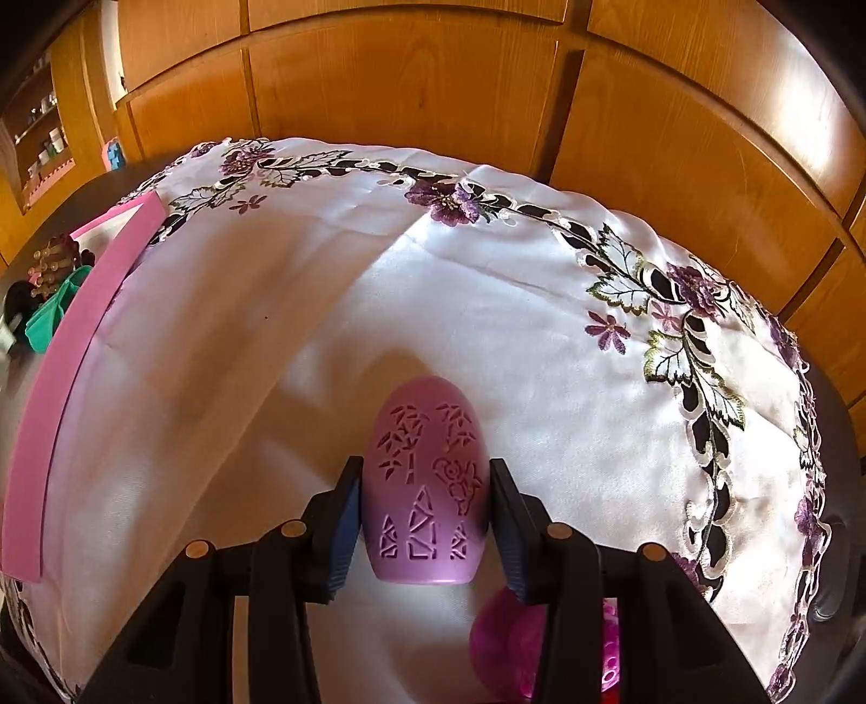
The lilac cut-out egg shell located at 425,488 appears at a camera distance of 4 inches.
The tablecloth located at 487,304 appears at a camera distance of 6 inches.
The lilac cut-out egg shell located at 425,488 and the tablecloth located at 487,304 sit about 4 inches from each other.
